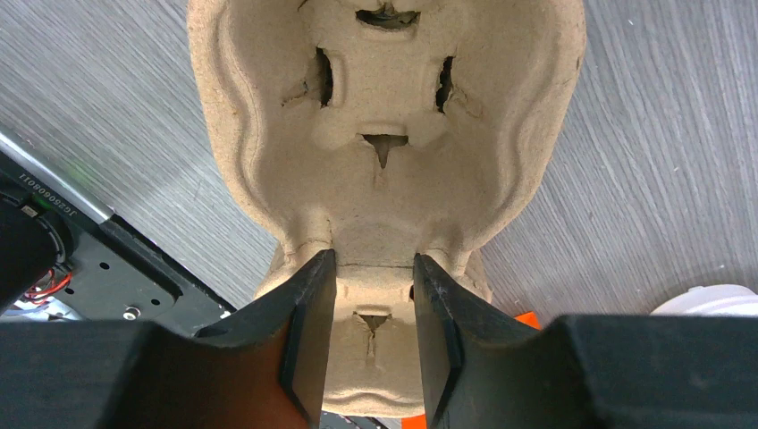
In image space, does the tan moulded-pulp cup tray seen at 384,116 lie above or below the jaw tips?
above

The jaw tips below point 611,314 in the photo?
no

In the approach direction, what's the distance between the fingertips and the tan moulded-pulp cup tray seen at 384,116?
4.9 centimetres

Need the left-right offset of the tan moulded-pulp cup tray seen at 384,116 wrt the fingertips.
right 0.5 centimetres

